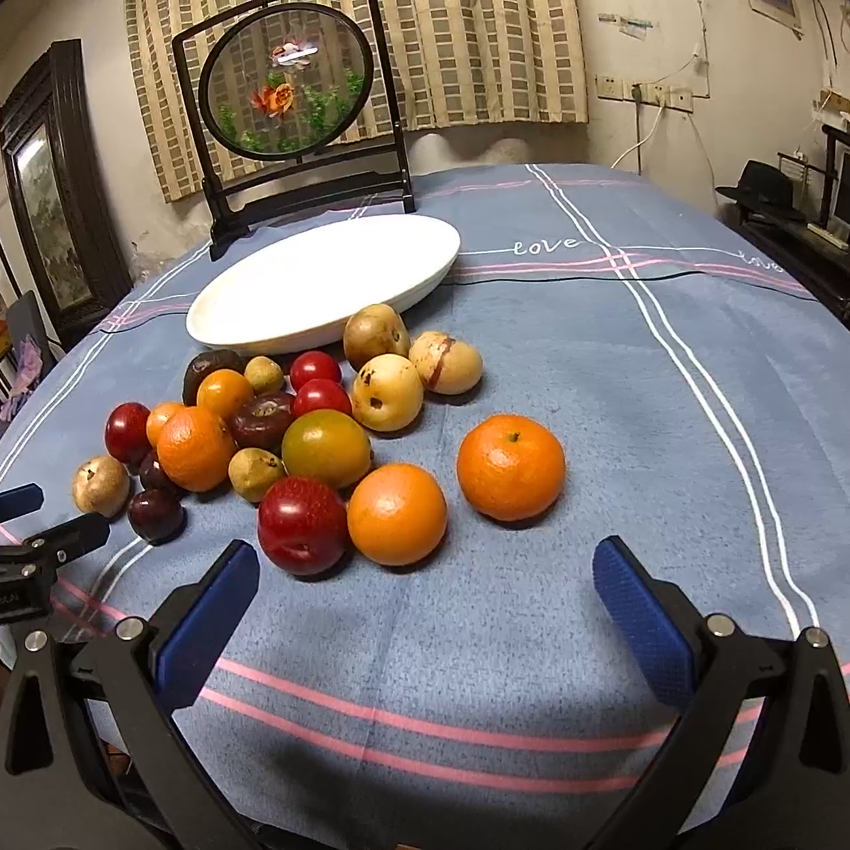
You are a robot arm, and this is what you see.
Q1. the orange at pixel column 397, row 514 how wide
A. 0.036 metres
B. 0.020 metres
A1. A

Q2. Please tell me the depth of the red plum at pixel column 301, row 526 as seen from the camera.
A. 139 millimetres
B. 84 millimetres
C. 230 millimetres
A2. A

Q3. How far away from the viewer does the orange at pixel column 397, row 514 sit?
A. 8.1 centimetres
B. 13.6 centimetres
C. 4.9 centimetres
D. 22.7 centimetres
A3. B

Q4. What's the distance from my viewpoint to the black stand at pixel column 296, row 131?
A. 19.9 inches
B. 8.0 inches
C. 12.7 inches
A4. A

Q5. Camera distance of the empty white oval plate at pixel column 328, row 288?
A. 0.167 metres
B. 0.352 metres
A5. B

